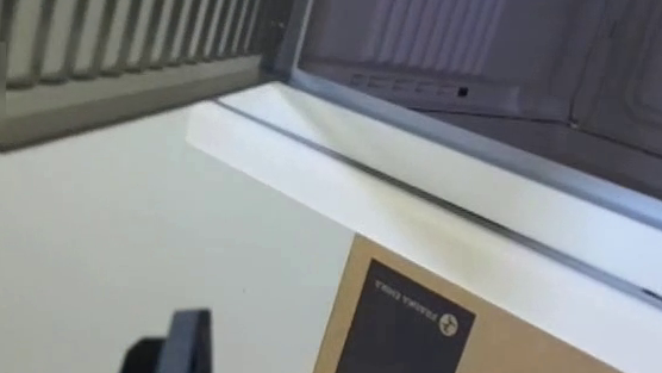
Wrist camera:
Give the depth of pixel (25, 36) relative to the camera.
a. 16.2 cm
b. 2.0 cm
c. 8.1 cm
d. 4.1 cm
a
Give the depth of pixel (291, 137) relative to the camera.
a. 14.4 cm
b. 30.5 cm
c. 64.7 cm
b
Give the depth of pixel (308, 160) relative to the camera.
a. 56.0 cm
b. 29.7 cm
b
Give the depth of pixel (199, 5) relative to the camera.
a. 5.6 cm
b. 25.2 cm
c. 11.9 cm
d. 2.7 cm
b
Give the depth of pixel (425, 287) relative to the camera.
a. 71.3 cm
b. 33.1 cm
b
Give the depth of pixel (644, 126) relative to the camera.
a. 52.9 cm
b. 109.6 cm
a
